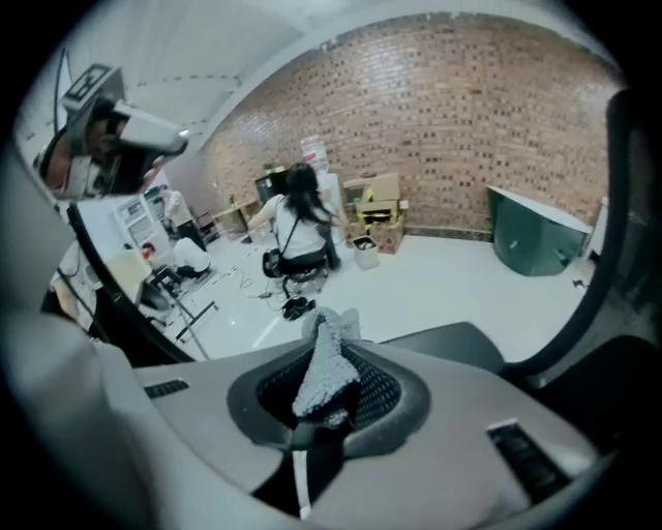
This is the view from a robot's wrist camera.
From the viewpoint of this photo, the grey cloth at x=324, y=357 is 0.086 metres away.
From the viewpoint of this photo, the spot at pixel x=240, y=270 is 2.175 metres away.
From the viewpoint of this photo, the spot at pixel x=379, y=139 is 1.341 metres away.
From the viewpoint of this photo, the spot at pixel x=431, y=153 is 1.172 metres away.
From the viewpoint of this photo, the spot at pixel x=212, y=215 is 4.110 metres away.
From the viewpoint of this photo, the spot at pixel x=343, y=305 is 1.194 metres away.
